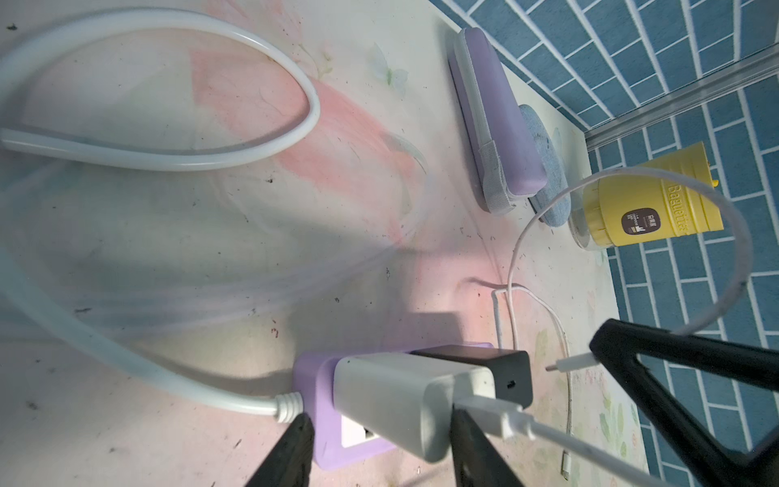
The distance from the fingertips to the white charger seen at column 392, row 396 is 0.3 in.
